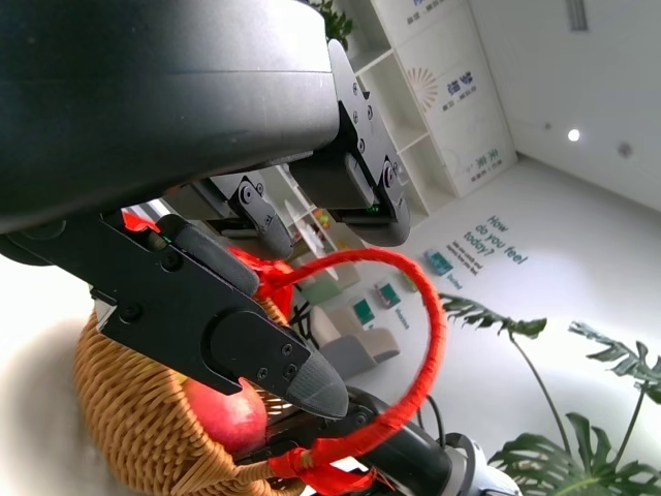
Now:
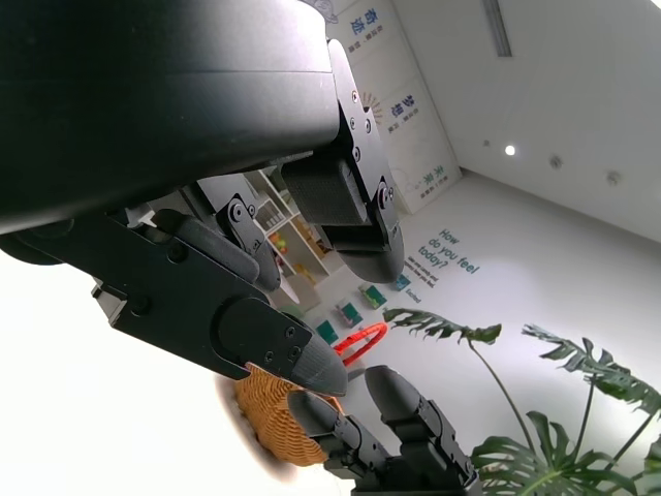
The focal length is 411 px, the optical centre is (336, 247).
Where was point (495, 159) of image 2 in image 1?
[556, 144]
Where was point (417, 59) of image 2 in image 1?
[480, 33]
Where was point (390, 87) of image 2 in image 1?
[448, 62]
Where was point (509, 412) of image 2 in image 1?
[547, 411]
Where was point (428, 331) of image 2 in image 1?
[467, 319]
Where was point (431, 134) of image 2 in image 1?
[488, 115]
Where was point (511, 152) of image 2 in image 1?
[575, 137]
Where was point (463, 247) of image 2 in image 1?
[511, 235]
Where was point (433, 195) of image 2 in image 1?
[484, 180]
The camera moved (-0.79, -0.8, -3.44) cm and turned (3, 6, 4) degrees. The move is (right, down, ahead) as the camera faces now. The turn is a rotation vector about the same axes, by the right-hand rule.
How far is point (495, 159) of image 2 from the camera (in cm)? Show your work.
Match in image 1: (556, 144)
Lens distortion: small
With the camera's turn undone = (556, 144) rotated by (-3, -6, -4) degrees = (495, 158)
Parallax in y = 158 - 159 = -1 px, too small to triangulate
Estimated depth ~ 371.4 cm
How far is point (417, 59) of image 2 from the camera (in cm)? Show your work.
Match in image 1: (480, 33)
Lens distortion: small
With the camera's turn undone = (480, 33) rotated by (-3, -6, -4) degrees = (417, 58)
Parallax in y = 58 - 59 = -1 px, too small to triangulate
Estimated depth ~ 366.3 cm
